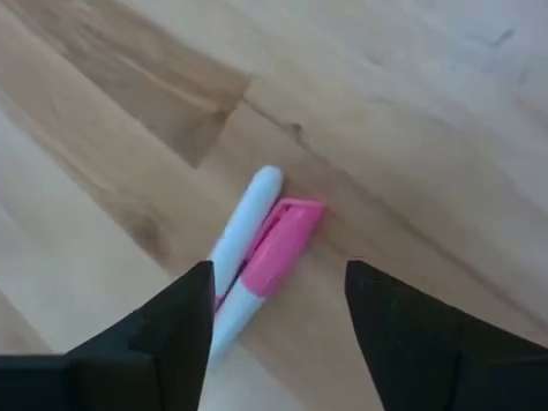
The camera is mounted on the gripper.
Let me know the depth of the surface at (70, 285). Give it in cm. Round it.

About 18 centimetres.

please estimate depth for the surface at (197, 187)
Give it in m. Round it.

I'd estimate 0.14 metres.

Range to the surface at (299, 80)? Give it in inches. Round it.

It's roughly 5 inches from the lens.

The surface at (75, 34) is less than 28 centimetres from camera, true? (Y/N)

Y.

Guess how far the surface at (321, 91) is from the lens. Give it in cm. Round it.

It's roughly 12 centimetres from the lens.

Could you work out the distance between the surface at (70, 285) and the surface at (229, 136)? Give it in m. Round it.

It's about 0.11 metres.

